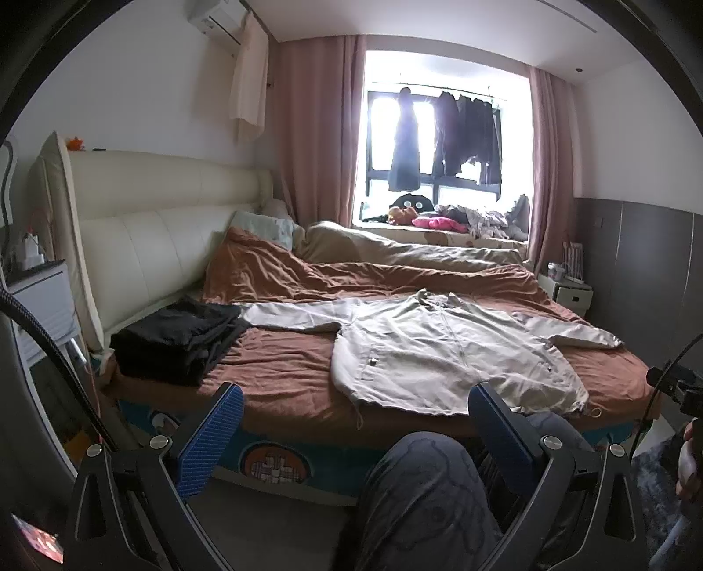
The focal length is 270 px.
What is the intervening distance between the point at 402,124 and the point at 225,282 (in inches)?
78.96

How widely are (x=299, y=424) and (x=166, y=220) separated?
0.988 m

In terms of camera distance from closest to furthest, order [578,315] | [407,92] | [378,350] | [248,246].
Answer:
[378,350] < [248,246] < [578,315] < [407,92]

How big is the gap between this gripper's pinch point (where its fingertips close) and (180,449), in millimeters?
87

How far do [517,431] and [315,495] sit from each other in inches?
24.53

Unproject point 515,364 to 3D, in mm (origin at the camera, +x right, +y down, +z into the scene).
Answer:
(410, 155, 578)

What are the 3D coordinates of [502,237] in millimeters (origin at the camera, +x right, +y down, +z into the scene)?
(1291, -569, 2014)

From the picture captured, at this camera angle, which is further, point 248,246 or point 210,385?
point 248,246

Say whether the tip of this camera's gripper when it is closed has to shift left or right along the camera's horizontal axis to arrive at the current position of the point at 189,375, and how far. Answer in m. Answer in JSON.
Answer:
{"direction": "left", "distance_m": 0.332}

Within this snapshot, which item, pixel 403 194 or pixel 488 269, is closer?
pixel 488 269

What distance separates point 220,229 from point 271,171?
85.4 cm

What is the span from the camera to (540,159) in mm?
1495

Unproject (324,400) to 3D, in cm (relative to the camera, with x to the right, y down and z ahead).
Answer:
(-5.3, 18.5, 48.6)

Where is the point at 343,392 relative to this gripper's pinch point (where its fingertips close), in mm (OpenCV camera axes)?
(-18, 141, 380)

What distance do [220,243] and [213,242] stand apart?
0.163 feet

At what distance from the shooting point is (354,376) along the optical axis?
21.48 inches

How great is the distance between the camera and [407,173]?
2.145 m

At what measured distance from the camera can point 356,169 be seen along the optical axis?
1796mm

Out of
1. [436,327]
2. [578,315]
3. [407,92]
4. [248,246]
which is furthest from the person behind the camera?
[407,92]

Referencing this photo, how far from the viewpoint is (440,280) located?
121.8 cm

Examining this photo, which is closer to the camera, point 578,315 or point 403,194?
point 578,315

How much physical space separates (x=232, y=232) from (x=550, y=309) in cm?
155.1

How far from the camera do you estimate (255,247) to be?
1.225m

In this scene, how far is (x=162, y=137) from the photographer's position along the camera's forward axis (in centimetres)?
82.2

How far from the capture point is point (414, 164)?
2.113 metres

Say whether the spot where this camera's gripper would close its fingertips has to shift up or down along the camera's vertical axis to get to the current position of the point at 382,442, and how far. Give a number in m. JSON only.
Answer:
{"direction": "down", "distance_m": 0.219}

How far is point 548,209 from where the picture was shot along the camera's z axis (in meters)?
1.598
